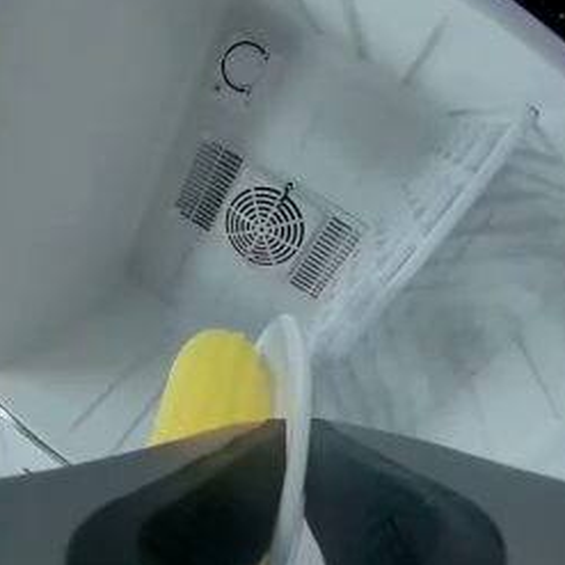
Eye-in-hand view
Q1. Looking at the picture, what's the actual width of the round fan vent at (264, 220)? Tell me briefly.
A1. I'd say 8.0 centimeters.

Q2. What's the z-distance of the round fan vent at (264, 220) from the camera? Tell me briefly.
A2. The depth is 33.8 centimeters.

